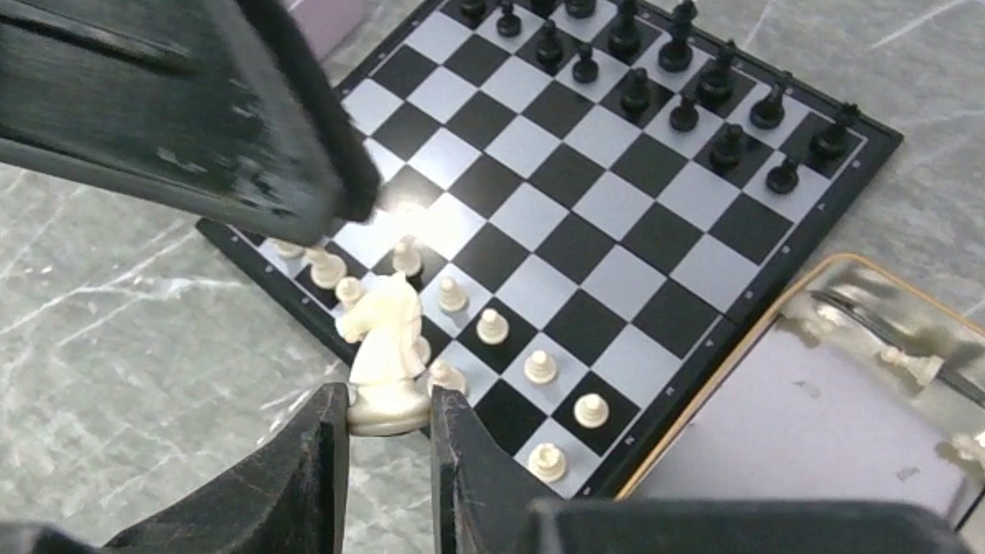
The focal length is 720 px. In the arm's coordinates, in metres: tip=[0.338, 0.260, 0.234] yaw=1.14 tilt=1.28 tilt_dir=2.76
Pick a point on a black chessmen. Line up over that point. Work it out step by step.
Black chessmen: at (677, 55)
Going straight down, the gripper lands at: (393, 404)
Gap right in the picture ≈ 0.119 m
Gap up in the picture ≈ 0.255 m
Picture right, in the arm's axes = (cos(yaw), sin(yaw)) = (cos(1.14), sin(1.14)) = (0.418, 0.909)
Picture up, in the arm's axes = (-sin(yaw), cos(yaw)) = (-0.909, 0.418)
Move = gap right × picture right + gap up × picture up = 0.119 × (0.418, 0.909) + 0.255 × (-0.909, 0.418) = (-0.182, 0.215) m
New position = tip + move = (0.338, 0.260) + (-0.182, 0.215) = (0.156, 0.475) m
Distance to move = √((-0.182)² + 0.215²) = 0.282 m
Lined up before the move (within 0.02 m)? 0.282 ≥ 0.02, so no
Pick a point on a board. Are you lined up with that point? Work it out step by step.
Board: at (625, 244)
Going straight down, the gripper lands at: (393, 404)
Gap right in the picture ≈ 0.079 m
Gap up in the picture ≈ 0.142 m
Picture right, in the arm's axes = (cos(yaw), sin(yaw)) = (cos(1.14), sin(1.14)) = (0.418, 0.909)
Picture up, in the arm's axes = (-sin(yaw), cos(yaw)) = (-0.909, 0.418)
Move = gap right × picture right + gap up × picture up = 0.079 × (0.418, 0.909) + 0.142 × (-0.909, 0.418) = (-0.096, 0.131) m
New position = tip + move = (0.338, 0.260) + (-0.096, 0.131) = (0.242, 0.391) m
Distance to move = √((-0.096)² + 0.131²) = 0.162 m
Lined up (within 0.02 m)? 0.162 ≥ 0.02, so no
